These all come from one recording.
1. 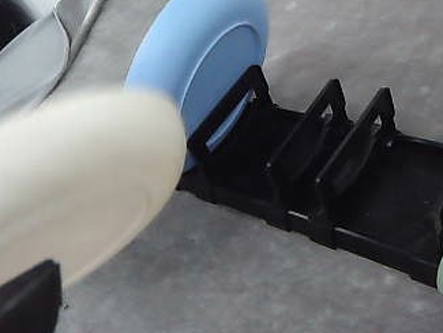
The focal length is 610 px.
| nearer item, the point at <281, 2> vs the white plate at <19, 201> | white plate at <19, 201> |
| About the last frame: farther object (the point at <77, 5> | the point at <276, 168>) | point at <77, 5> |
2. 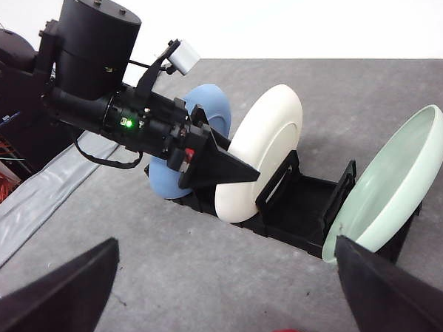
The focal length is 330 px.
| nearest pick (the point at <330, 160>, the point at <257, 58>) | point at <330, 160> |
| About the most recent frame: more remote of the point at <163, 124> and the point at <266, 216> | point at <266, 216> |
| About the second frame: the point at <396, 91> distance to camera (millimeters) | 609 |
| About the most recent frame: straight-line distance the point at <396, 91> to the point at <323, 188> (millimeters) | 261 |
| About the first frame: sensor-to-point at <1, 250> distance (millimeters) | 319 |
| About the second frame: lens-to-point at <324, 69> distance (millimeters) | 747 |
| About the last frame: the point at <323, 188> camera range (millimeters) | 504 |
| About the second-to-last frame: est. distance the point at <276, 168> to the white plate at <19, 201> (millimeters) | 218 |
